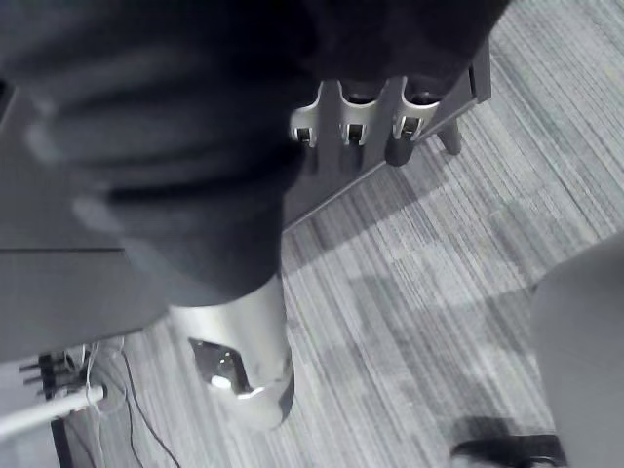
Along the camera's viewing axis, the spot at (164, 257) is 0.06 m out.
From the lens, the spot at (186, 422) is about 0.91 m away.
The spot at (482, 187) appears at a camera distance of 0.58 m.
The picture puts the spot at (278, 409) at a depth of 0.09 m.
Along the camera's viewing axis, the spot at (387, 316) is 0.65 m out.
